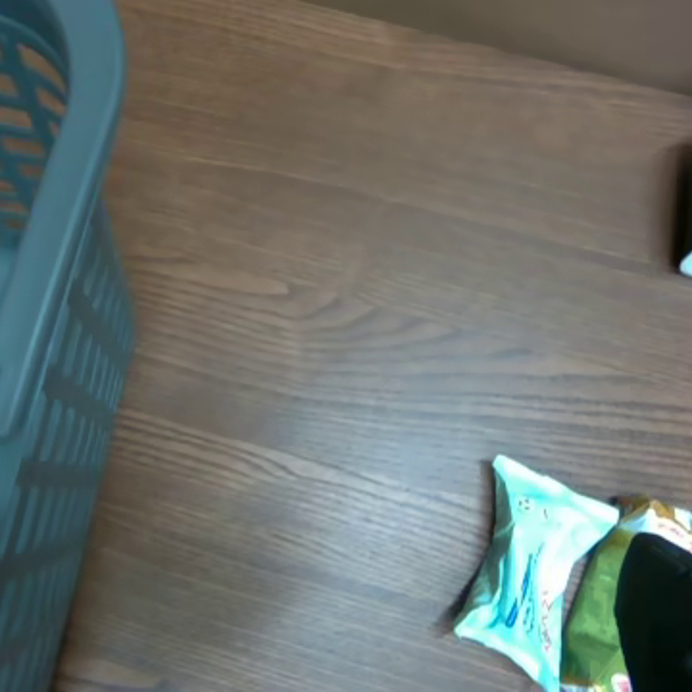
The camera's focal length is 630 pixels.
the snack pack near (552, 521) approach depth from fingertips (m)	0.247
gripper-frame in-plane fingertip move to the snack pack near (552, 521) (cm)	right 17.9 / down 21.0
